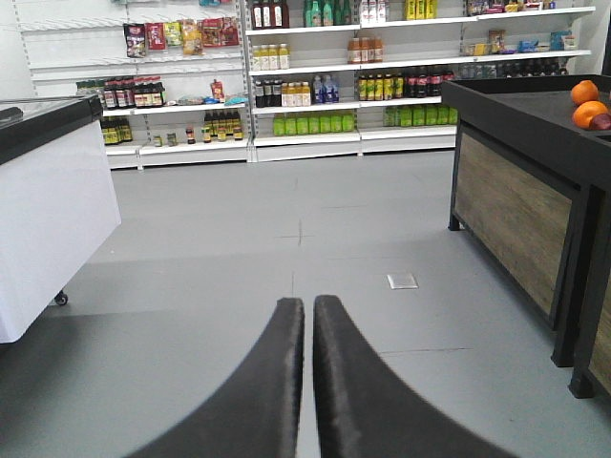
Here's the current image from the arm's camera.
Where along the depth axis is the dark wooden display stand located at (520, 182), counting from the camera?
roughly 164 cm
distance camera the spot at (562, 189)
roughly 134 cm
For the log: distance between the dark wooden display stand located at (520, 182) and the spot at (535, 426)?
roughly 78 cm
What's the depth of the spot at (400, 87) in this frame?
roughly 392 cm
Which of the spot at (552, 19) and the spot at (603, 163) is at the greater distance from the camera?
the spot at (552, 19)
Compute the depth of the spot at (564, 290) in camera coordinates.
roughly 139 cm
